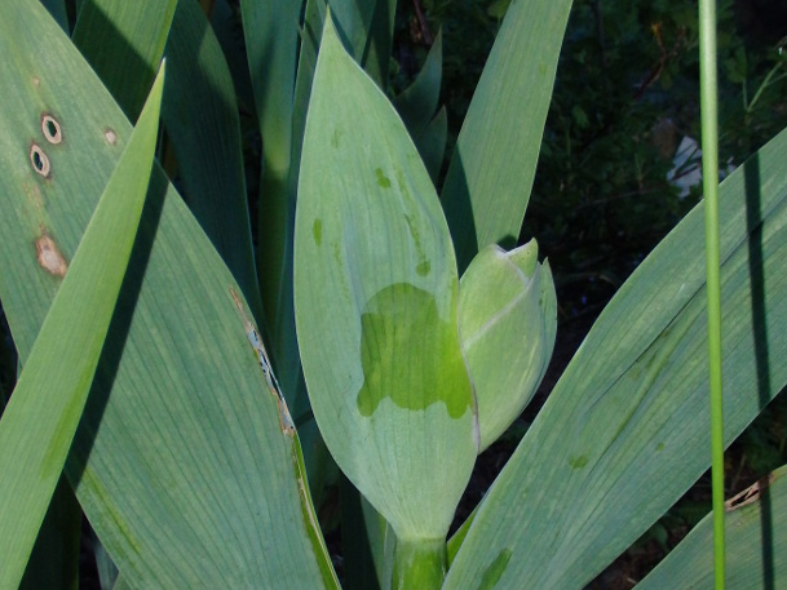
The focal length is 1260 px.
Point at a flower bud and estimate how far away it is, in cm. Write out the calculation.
Pixel: (504, 331)
Edge pixels: (490, 444), (512, 251)
Span in the image = √((512 − 490)² + (444 − 251)²) = 194 px
True span ≈ 4.6 cm
Distance from the camera = focal length × true span ÷ span in the image = 1260 × 4.6 ÷ 194 = 29.9 cm
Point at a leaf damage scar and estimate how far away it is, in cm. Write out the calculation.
Pixel: (262, 364)
Edge pixels: (231, 288), (293, 434)
Span in the image = √((293 − 231)² + (434 − 288)²) = 159 px
True span ≈ 3.7 cm
Distance from the camera = focal length × true span ÷ span in the image = 1260 × 3.7 ÷ 159 = 29.3 cm
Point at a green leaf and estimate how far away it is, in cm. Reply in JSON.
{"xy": [162, 372], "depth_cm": 28.7}
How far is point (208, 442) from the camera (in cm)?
29.6
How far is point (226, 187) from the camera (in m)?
0.42
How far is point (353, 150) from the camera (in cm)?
27.9
